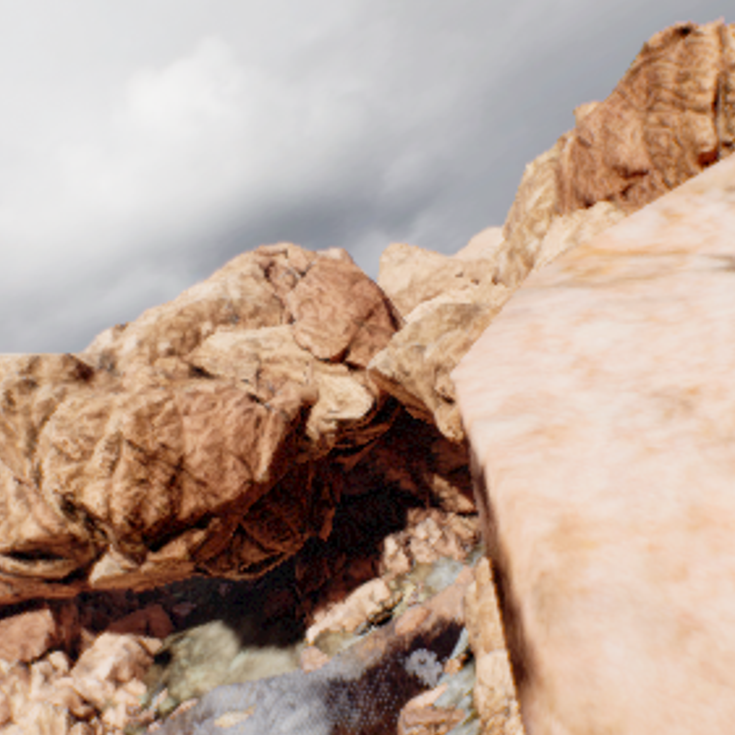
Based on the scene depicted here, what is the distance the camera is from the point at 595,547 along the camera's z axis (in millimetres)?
5143

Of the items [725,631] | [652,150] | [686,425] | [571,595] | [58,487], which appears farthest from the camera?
[58,487]

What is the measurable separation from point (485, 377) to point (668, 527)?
2167 millimetres

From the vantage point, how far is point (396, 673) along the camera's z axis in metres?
75.5

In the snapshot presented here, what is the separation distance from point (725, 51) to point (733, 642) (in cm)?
6719

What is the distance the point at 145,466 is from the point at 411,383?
24888 mm

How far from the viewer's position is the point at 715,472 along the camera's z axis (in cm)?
542

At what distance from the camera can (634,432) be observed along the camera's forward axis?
588 centimetres

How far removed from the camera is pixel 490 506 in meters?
5.92

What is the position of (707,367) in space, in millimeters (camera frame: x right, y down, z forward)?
(2464, 11, 6310)

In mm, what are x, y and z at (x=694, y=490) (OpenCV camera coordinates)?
(2014, 773, 5341)

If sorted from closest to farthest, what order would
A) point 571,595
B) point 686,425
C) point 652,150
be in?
1. point 571,595
2. point 686,425
3. point 652,150

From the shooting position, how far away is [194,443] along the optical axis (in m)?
74.5

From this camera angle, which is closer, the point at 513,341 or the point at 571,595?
the point at 571,595

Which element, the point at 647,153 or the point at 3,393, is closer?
the point at 647,153

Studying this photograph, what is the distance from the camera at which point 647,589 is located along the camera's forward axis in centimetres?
488

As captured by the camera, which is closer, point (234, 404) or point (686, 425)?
point (686, 425)

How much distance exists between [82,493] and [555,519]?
73.2m

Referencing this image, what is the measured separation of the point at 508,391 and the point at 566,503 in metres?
1.46

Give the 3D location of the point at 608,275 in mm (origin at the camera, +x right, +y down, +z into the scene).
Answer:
(2187, -829, 7895)

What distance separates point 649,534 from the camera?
16.9 feet

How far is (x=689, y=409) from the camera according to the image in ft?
19.5

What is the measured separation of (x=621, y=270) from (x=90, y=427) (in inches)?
2853
